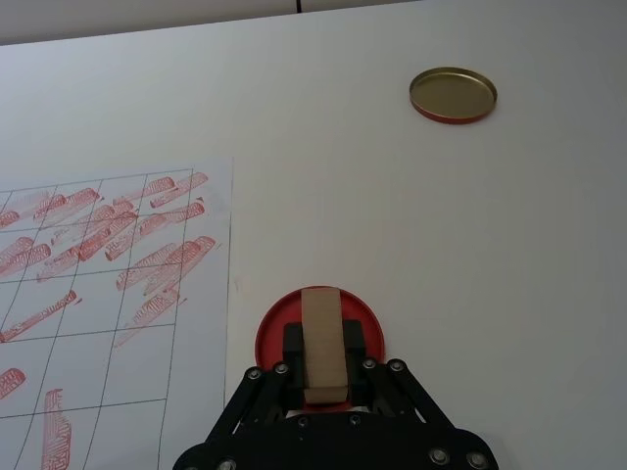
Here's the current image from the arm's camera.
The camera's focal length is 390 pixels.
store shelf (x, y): store shelf not visible
the table at (x=392, y=196) depth estimate: 0.252 m
